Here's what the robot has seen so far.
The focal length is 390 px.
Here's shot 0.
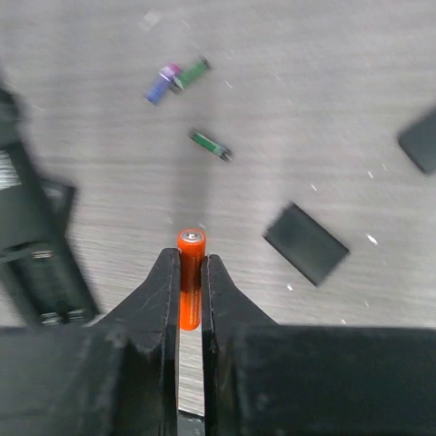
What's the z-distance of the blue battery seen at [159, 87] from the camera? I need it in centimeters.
37.9cm
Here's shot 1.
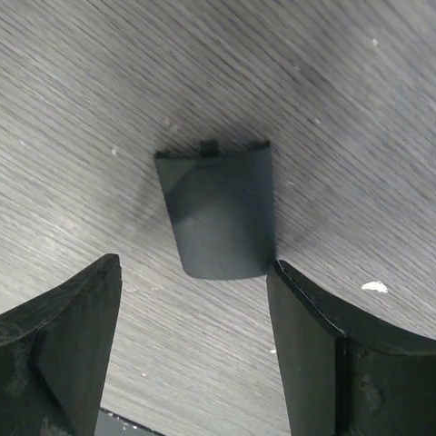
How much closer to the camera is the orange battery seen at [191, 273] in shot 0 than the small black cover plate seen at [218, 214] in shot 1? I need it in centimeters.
2.0cm
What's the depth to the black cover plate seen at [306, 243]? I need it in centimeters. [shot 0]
32.4cm
